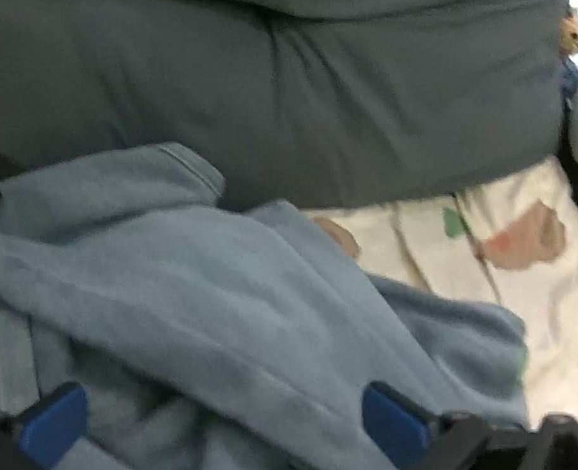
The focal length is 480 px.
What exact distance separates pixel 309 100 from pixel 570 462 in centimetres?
35.2

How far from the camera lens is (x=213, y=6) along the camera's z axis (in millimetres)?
322

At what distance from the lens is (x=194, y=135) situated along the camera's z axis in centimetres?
34.8

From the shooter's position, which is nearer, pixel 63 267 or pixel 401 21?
pixel 63 267

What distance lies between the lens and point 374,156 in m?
0.442

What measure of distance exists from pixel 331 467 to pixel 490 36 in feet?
1.476

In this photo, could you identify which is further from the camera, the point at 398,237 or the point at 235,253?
the point at 398,237

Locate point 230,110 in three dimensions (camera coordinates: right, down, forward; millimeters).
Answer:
(-44, -97, 354)

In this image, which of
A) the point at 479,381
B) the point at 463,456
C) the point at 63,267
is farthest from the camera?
the point at 479,381

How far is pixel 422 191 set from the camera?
501 mm

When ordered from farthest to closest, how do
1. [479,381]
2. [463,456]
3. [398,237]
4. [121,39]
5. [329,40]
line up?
[398,237] → [329,40] → [121,39] → [479,381] → [463,456]

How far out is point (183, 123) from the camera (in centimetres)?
33.9

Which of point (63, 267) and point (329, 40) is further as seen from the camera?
point (329, 40)

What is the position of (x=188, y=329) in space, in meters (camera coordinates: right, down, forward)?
(-0.040, 0.038, 0.184)

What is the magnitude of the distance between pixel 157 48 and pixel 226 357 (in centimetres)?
23.2

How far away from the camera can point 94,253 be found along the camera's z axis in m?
0.201

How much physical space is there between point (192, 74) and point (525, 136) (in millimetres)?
393

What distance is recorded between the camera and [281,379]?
0.187 meters

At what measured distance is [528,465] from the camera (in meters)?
0.071

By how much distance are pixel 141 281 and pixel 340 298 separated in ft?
0.337

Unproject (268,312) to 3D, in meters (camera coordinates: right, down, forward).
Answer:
(-0.009, 0.035, 0.213)

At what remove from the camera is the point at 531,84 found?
0.484 m

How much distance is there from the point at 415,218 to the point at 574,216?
0.226 metres
